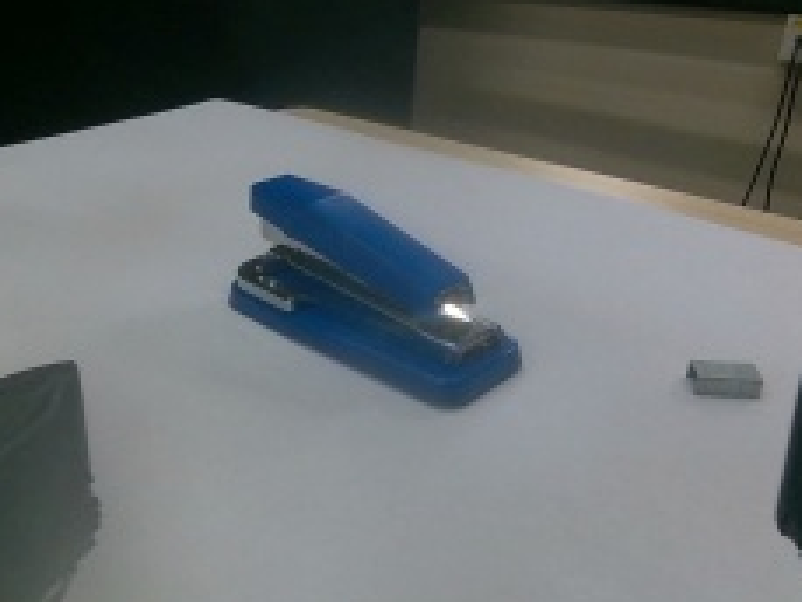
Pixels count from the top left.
| the blue stapler near (351, 288) aperture needed | 5.7 cm |
